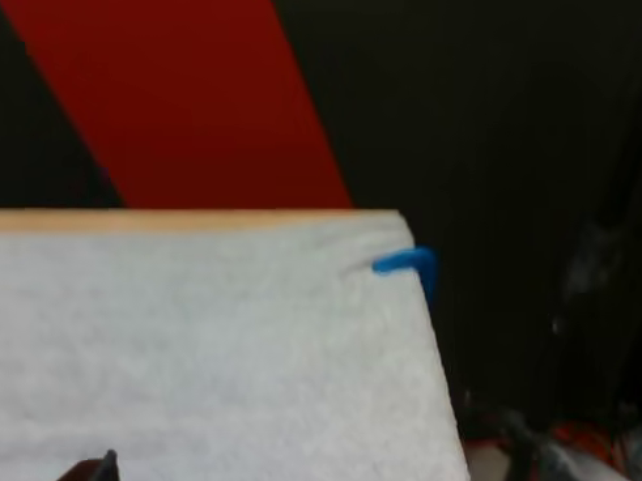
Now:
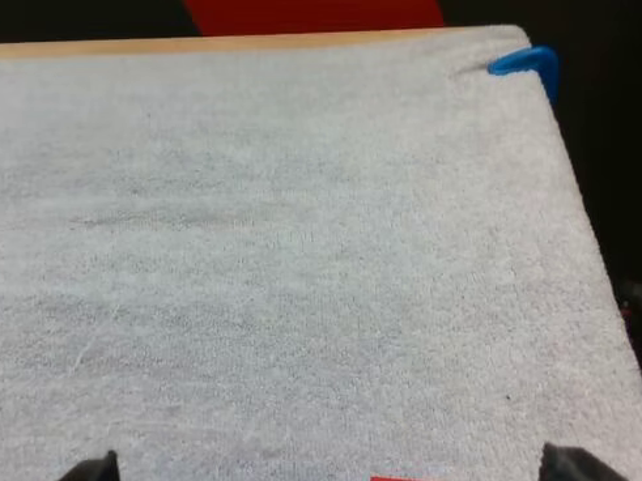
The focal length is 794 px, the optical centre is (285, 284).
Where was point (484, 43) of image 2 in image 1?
[369, 236]
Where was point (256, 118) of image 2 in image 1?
[152, 320]
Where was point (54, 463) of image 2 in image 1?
out of view
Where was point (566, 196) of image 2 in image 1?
[443, 425]
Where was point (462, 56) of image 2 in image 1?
[349, 251]
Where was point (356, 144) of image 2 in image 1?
[249, 356]
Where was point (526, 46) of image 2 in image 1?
[407, 244]
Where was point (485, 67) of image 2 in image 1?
[370, 265]
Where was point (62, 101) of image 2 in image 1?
out of view
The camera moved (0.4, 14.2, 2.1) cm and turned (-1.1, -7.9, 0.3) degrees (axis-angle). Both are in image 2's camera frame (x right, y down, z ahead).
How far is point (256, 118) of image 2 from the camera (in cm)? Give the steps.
Match in image 1: (152, 320)
Lens distortion: small
Without the rotation = (152, 320) rotated by (1.1, 7.9, -0.3) degrees = (263, 305)
Shift in y = 305 − 118 = 187 px
Pixels from centre = 305 − 284 = 21 px
Depth = (focal length × move down − pixels from centre × move ahead) / shift = (794 × 14.2 − 21 × 2.1) / 187 = (11274.8 − 44.1) / 187 = 11230.7 / 187 = 60.1 cm
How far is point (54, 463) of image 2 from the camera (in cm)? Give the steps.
Match in image 1: out of view, so can't triangulate
Depth by eye ≈ 38.8 cm
